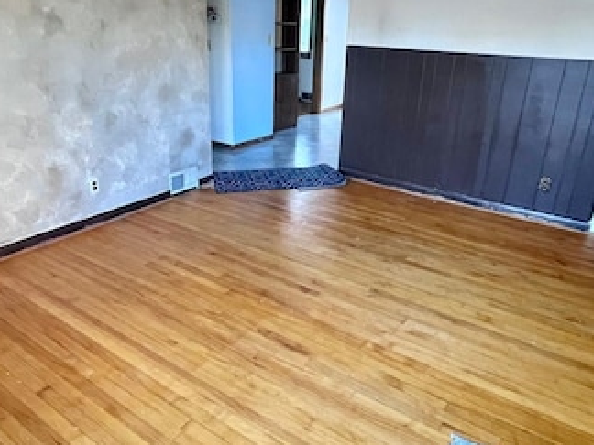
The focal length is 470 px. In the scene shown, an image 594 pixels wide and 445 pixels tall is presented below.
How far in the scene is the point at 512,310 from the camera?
273cm

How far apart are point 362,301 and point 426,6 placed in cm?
286

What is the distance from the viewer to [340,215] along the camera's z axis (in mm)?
4008

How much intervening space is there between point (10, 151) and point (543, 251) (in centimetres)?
379

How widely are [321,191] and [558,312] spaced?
2.39 metres

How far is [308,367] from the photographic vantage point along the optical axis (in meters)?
2.24

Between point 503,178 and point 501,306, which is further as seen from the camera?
point 503,178

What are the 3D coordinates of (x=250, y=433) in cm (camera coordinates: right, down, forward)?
(-18, 83, 189)

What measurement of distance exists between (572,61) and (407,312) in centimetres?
253

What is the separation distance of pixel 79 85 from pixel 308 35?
18.0 feet

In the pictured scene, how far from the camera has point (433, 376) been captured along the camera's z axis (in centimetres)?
221

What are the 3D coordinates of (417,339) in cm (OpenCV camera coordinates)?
(63, 61, 245)

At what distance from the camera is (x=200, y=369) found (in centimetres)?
221

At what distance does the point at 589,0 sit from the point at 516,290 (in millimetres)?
2315

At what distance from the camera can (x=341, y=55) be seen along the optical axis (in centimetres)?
862

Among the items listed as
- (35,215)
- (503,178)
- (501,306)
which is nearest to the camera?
(501,306)

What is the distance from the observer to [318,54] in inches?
313

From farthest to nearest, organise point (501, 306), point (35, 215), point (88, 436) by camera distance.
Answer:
point (35, 215)
point (501, 306)
point (88, 436)

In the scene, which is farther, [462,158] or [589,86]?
[462,158]

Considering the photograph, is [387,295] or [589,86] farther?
[589,86]

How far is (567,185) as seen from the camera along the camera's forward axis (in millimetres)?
3823

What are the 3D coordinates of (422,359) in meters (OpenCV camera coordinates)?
(0.62, 0.67, 2.31)

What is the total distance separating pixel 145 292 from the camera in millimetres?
2814
